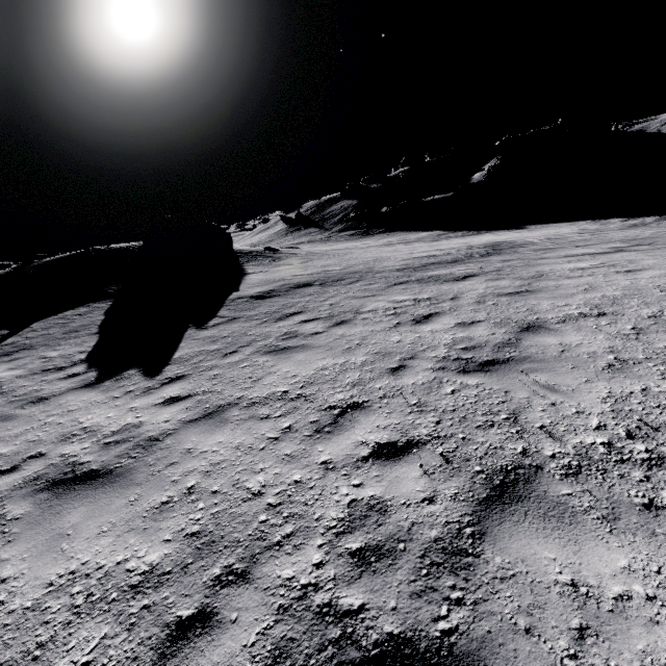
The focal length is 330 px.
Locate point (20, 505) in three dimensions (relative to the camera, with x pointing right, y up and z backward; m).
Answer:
(-3.64, -2.00, -3.88)

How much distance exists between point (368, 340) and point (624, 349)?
410cm

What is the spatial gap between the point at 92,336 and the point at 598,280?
15.2m

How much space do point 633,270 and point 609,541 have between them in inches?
371

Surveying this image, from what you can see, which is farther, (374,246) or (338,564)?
(374,246)

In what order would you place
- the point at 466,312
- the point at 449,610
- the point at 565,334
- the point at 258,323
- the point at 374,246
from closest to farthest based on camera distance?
the point at 449,610
the point at 565,334
the point at 466,312
the point at 258,323
the point at 374,246

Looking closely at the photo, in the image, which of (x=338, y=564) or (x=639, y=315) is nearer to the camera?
(x=338, y=564)

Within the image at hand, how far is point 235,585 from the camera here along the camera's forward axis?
2582 millimetres

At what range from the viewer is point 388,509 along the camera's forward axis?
9.83 feet

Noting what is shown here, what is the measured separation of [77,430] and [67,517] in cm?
228

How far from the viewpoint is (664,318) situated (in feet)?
18.5

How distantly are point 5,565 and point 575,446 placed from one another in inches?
220

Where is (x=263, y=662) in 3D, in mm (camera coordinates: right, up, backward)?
(-435, -2069, -2092)

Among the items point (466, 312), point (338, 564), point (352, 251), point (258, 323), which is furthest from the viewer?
point (352, 251)

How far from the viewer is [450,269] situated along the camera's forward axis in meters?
13.0

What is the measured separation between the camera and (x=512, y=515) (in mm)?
2734

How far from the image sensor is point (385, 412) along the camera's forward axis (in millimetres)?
4430

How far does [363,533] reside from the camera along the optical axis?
2.81 m

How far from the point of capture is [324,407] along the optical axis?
4816 mm

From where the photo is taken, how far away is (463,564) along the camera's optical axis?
2438mm

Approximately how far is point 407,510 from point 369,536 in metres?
0.41

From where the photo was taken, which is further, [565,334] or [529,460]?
[565,334]

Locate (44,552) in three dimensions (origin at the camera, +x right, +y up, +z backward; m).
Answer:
(-2.78, -2.11, -3.21)
